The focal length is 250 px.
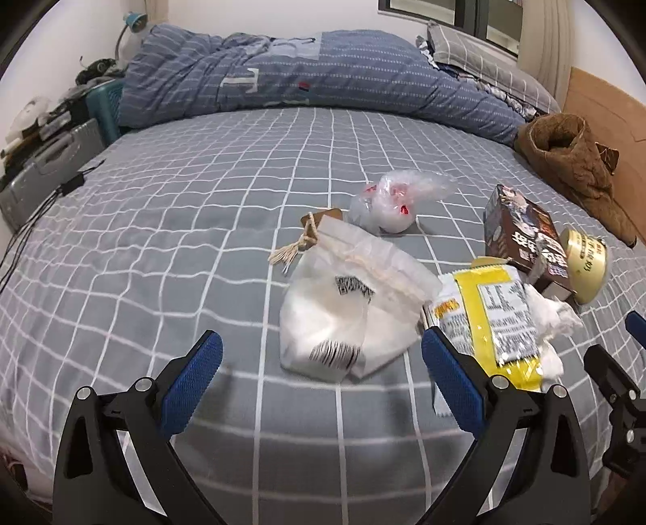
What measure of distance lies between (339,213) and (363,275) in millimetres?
61

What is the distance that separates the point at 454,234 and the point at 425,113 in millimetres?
631

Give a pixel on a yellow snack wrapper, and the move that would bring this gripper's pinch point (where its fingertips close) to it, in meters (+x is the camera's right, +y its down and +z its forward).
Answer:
(497,319), offset (0.117, 0.001, 0.001)

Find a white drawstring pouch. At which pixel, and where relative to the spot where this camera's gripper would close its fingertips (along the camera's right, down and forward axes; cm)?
(355, 307), offset (2.1, -1.0, 1.6)

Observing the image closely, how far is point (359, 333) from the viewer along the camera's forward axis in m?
0.139

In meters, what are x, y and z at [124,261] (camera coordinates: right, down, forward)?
(-0.202, -0.004, 0.197)

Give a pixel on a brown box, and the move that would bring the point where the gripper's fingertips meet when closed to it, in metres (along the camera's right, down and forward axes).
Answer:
(525, 242), offset (0.189, -0.056, 0.041)

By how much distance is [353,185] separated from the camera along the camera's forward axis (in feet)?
1.006

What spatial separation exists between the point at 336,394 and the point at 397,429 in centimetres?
4.4

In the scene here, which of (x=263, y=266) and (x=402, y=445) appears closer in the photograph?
(x=402, y=445)

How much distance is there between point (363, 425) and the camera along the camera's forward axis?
124 millimetres

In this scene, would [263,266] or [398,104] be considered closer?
[263,266]

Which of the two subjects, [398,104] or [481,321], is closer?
[481,321]

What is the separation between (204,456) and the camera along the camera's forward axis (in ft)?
0.318

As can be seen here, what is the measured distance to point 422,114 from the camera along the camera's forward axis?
64.2cm

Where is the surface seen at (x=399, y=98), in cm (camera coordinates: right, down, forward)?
(24.1, -50.9, 60.4)

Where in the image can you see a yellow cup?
[586, 263]

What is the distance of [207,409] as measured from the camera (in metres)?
0.117

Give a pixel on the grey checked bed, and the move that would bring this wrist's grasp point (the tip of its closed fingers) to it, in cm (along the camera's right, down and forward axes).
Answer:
(202, 210), offset (-13.5, -9.8, 12.6)

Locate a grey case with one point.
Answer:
(45, 174)

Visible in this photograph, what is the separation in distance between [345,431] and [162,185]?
15.09 inches

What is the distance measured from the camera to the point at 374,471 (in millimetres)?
101

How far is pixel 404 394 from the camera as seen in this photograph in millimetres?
138
